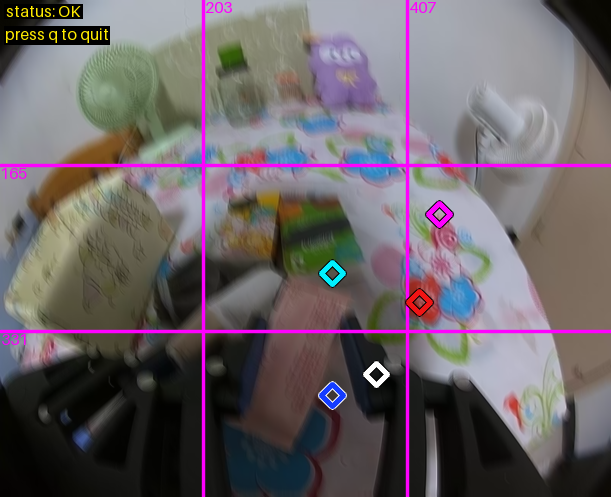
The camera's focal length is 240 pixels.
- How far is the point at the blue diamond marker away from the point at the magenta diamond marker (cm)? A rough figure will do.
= 19
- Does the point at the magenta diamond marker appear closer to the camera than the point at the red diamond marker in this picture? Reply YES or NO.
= NO.
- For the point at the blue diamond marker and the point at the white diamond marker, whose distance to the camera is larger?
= point at the blue diamond marker
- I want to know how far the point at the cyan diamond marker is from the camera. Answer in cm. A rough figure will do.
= 16
